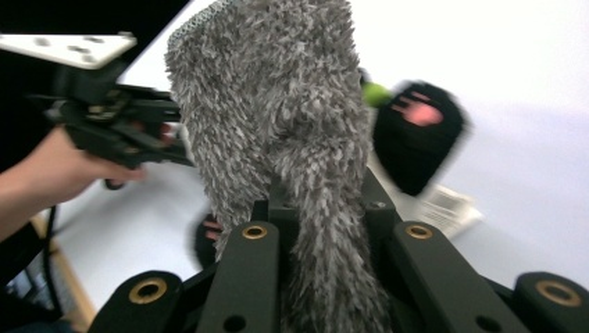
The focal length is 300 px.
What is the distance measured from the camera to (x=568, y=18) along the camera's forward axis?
265mm

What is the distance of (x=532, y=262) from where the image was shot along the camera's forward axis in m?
0.20

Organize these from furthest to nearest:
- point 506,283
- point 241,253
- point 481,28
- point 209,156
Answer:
1. point 481,28
2. point 506,283
3. point 209,156
4. point 241,253

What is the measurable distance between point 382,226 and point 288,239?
0.98 inches

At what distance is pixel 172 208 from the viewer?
1.128 feet

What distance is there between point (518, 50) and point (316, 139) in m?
0.28

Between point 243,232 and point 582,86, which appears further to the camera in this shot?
point 582,86

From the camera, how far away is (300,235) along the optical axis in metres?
0.08

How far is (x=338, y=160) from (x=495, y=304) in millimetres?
46

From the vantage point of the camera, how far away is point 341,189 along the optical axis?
8.0 centimetres

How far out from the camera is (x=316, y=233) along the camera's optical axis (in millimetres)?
76

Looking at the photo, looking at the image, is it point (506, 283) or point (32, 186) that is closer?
point (506, 283)

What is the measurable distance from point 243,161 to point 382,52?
11.19 inches

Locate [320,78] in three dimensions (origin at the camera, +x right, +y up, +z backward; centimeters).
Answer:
(0.8, 2.7, -9.0)

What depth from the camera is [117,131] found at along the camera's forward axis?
10.83 inches

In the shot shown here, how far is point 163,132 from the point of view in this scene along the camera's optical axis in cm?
32.5

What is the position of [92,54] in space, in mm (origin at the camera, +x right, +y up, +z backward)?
(-171, 96, -255)

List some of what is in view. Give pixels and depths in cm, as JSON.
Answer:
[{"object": "white label", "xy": [446, 207], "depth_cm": 22.9}]
